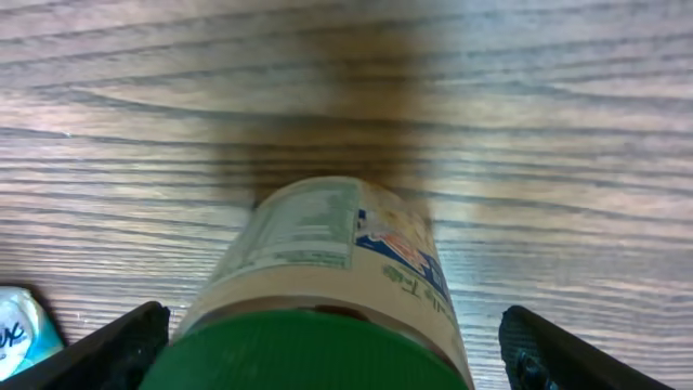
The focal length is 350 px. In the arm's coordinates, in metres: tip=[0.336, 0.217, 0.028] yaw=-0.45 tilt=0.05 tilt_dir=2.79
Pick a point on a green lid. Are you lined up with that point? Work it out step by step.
Green lid: pixel (303, 354)
Where the gripper would land: (348, 251)
Error right in the picture ≈ -0.005 m
Error up in the picture ≈ 0.028 m, ignoring height (the point only appears below the landing spot because of the viewpoint)
Picture right, in the arm's axes = (cos(yaw), sin(yaw)) = (cos(-0.45), sin(-0.45)) = (0.900, -0.435)
Picture up, in the arm's axes = (-sin(yaw), cos(yaw)) = (0.435, 0.900)
Move = error right * picture right + error up * picture up = -0.005 * (0.900, -0.435) + 0.028 * (0.435, 0.900) = (0.008, 0.027) m
Goal = tip + move = (0.336, 0.217) + (0.008, 0.027) = (0.344, 0.244) m
Distance to move = sqrt(0.008^2 + 0.027^2) = 0.028 m
Lined up (within 0.02 m)? 0.028 >= 0.02, so no
